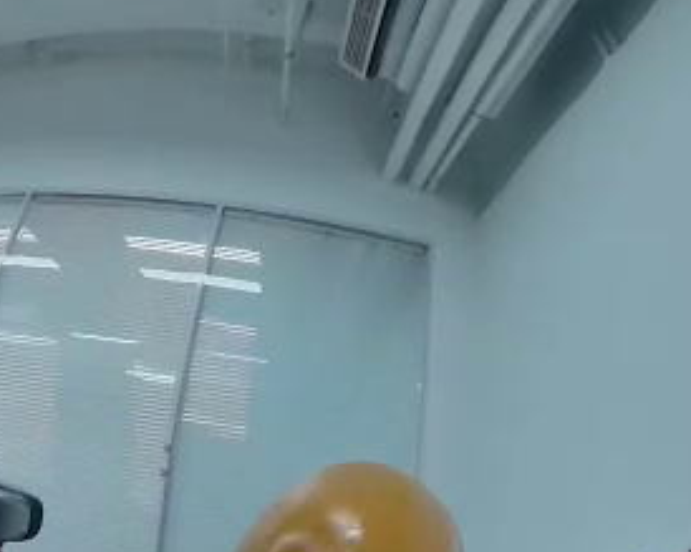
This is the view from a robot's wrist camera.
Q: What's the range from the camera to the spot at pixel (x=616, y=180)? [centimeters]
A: 118cm
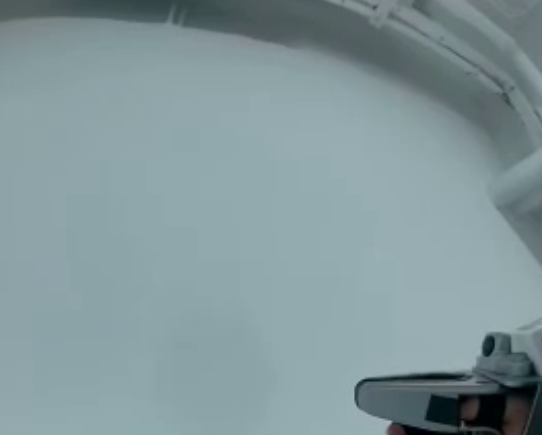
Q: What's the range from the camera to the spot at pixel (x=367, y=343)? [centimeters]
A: 83cm
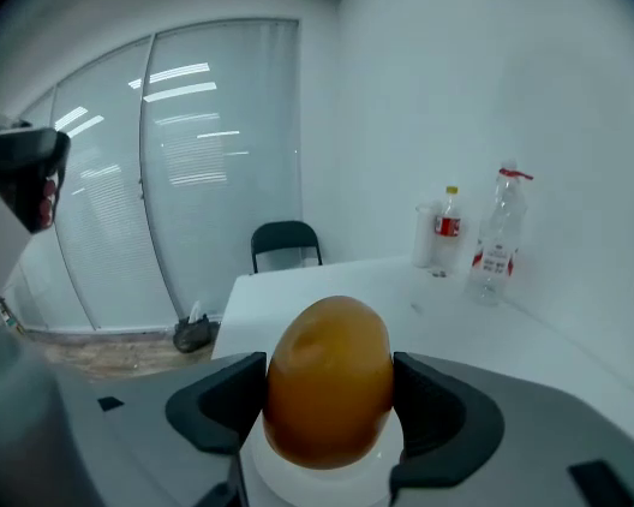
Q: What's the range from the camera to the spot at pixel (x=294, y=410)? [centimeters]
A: 6cm
